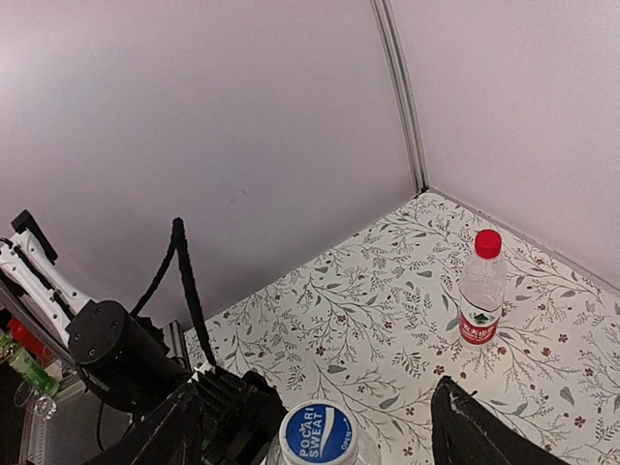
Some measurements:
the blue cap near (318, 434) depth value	0.102 meters
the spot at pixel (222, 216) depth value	0.687 meters
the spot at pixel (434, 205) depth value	0.772 meters
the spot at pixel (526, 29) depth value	0.374 meters
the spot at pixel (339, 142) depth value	0.733 meters
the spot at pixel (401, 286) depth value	0.612 meters
